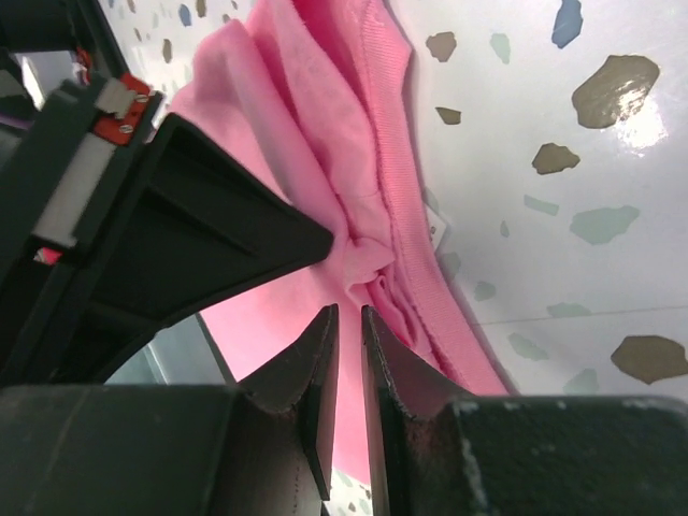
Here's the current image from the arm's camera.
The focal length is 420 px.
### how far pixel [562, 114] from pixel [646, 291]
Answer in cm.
I get 5.1 cm.

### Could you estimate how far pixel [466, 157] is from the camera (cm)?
That's 13.6 cm.

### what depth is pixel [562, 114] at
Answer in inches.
Around 4.3 in.

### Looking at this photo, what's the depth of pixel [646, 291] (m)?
Pixel [646, 291] sits about 0.109 m away.

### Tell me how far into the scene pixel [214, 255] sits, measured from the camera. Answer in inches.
Its depth is about 5.7 in.

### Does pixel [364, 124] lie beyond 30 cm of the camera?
no

